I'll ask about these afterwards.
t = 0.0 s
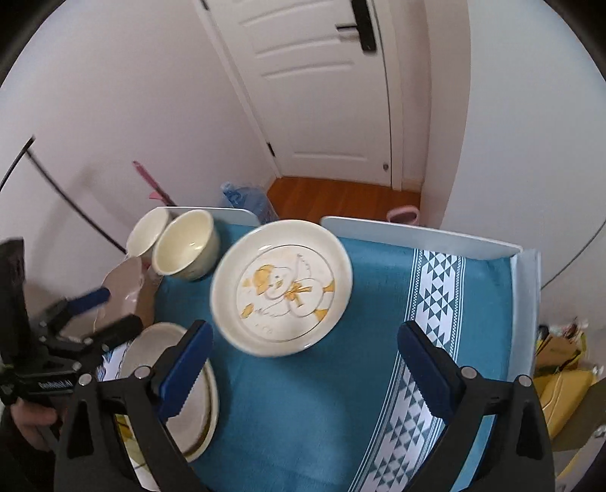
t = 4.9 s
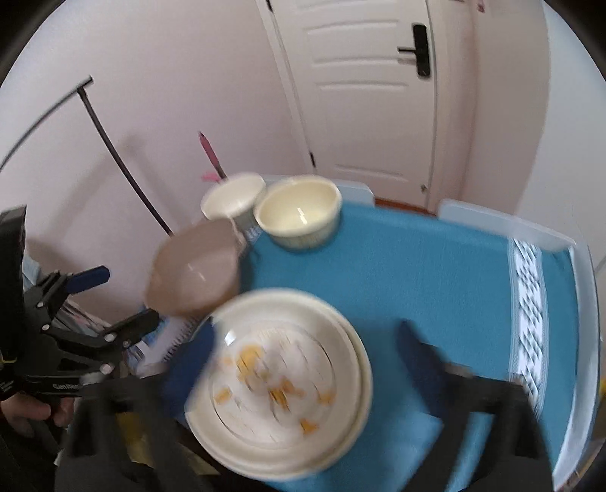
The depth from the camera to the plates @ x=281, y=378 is 21.0 cm.
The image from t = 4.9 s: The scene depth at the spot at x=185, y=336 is 27.6 cm.
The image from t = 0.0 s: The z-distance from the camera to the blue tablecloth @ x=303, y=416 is 20.1 cm.
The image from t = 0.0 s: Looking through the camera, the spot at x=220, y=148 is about 105.1 cm away.
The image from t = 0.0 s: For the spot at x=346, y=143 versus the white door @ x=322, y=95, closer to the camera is the white door @ x=322, y=95.
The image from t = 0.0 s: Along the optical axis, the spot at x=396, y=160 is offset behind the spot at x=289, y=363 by 83.9 cm.
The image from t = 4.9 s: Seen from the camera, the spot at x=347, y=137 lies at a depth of 115.2 cm.
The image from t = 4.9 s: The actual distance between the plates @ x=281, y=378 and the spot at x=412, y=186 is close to 128.5 cm.
